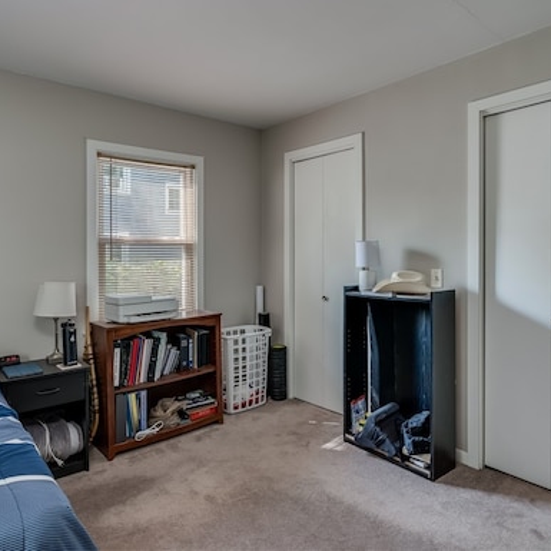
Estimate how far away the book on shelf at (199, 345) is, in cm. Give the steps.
Edge pixels: (197, 328), (203, 365)
True size ≈ 29.4 cm
Size in pixels = √((203 − 197)² + (365 − 328)²) = 37 px
Focal length ≈ 430 px
Depth = focal length × true size ÷ size in pixels = 430 × 29.4 ÷ 37 = 341.7 cm
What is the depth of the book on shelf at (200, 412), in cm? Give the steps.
Edge pixels: (187, 414), (218, 405)
True size ≈ 24.2 cm
Size in pixels = √((218 − 187)² + (414 − 405)²) = 32 px
Depth = focal length × true size ÷ size in pixels = 430 × 24.2 ÷ 32 = 325.2 cm
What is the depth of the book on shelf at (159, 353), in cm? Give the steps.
Edge pixels: (159, 331), (157, 380)
True size ≈ 35.1 cm
Size in pixels = √((159 − 157)² + (380 − 331)²) = 49 px
Depth = focal length × true size ÷ size in pixels = 430 × 35.1 ÷ 49 = 308.0 cm
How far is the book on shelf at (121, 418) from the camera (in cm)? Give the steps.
Edge pixels: (120, 393), (121, 442)
True size ≈ 31.9 cm
Size in pixels = √((121 − 120)² + (442 − 393)²) = 49 px
Depth = focal length × true size ÷ size in pixels = 430 × 31.9 ÷ 49 = 279.9 cm
